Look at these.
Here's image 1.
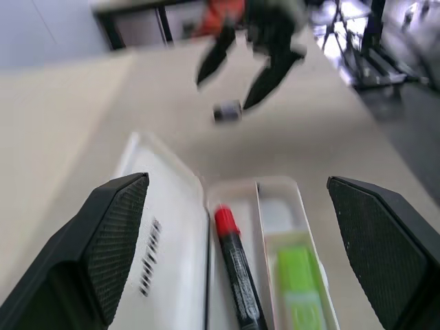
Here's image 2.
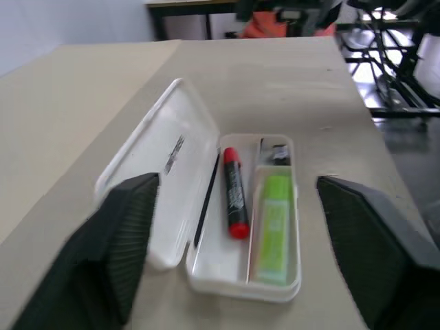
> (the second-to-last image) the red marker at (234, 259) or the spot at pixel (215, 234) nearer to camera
The red marker at (234, 259) is closest.
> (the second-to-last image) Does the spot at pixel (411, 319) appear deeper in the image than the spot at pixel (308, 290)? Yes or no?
no
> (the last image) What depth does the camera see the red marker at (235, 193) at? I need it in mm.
Close to 247 millimeters.
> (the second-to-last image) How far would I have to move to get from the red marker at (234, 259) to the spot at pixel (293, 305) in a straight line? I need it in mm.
They're about 50 millimeters apart.
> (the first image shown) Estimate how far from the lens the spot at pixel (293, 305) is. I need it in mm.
It's about 168 millimeters away.
